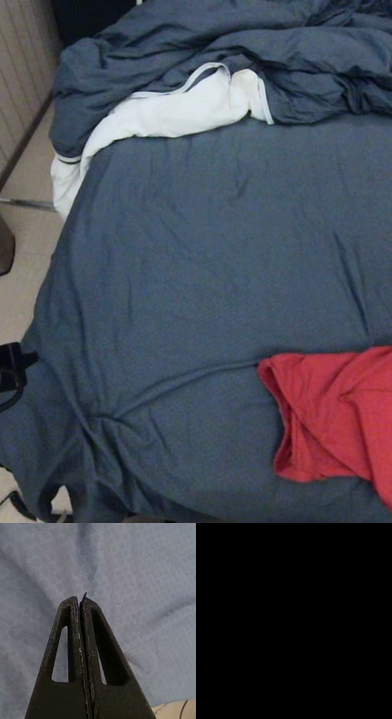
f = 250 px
1. What's the camera depth reading for the point at (148, 535)?
246 mm
2. Looking at this photo, is the point at (155, 536) or the point at (42, 601) farther from where the picture was taken?
the point at (155, 536)
3. depth from camera for the point at (39, 701)
76 mm
4. I need to know which is nearer the camera, the point at (123, 545) or the point at (119, 686).
the point at (119, 686)
5. How much distance separates the camera from the point at (54, 572)?
181 mm
6. Distance from the point at (42, 601) to the point at (119, 686)?
131 mm
7. I need the actual distance from the point at (148, 535) to the point at (54, 572), not the on-screen one.
111 mm
8. Taking depth into account, what's the distance between the point at (39, 701) and the point at (155, 536)?
217 mm
